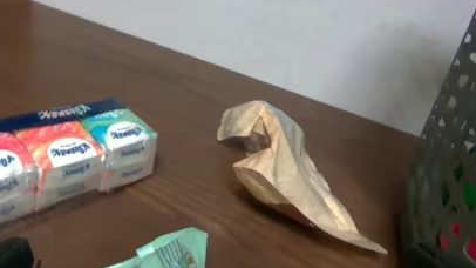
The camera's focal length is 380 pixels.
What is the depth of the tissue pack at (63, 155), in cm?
30.7
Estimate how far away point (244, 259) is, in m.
0.32
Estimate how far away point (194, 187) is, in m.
0.38
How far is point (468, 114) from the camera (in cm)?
29.2
